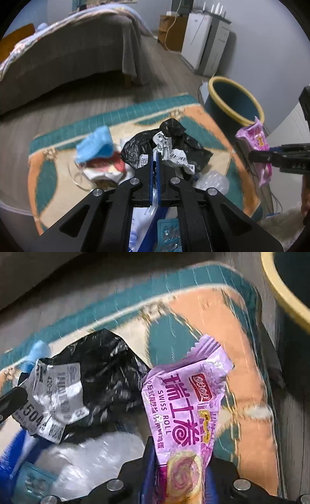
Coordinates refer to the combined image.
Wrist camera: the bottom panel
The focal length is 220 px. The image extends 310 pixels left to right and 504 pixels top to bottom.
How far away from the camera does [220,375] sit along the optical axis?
0.104 metres

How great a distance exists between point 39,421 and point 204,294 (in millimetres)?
232

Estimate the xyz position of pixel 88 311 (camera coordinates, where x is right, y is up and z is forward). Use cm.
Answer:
(-10.6, 10.4, 32.3)

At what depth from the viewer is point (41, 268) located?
774 mm

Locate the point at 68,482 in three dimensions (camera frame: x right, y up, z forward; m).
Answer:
(-0.084, -0.096, 0.178)

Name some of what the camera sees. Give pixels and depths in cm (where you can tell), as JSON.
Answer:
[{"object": "worktop", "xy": [253, 415], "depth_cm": 18.1}, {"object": "pink swiss roll wrapper", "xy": [185, 415], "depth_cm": 10.7}, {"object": "clear crinkled plastic bag", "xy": [96, 458]}]

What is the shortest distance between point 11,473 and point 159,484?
223 mm

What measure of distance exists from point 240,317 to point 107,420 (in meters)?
0.182

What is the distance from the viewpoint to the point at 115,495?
0.235 ft

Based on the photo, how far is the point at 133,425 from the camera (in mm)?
225

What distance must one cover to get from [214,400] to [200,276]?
0.215m

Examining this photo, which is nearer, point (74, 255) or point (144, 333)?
point (144, 333)

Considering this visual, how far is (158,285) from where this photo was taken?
0.280 m

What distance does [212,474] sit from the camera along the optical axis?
0.282ft

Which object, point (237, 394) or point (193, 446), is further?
point (237, 394)

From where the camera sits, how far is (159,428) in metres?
0.108

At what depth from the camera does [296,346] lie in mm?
256
